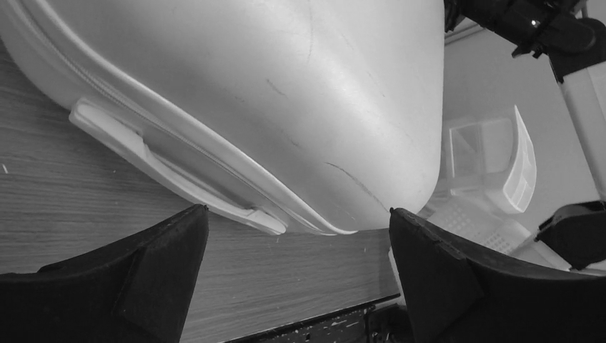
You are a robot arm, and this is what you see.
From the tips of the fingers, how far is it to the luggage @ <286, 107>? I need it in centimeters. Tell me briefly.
About 6.2 cm straight-line.
